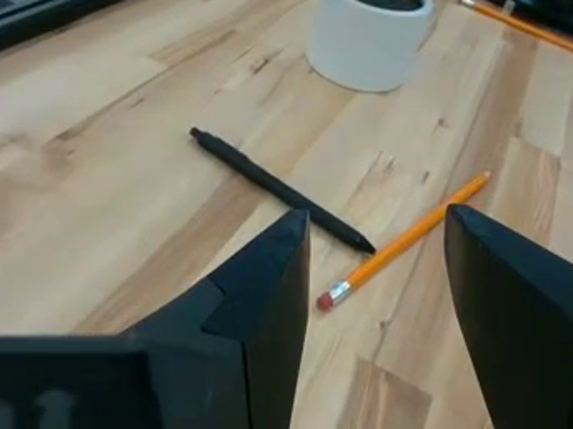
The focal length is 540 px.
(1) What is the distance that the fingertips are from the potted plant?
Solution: About 332 mm.
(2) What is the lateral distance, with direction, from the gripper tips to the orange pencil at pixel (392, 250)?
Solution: It's 29 mm to the right.
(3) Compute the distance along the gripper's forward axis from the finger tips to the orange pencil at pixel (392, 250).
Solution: About 185 mm, forward only.
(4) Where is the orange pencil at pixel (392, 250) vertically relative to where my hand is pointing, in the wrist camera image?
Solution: Estimate: 119 mm down.
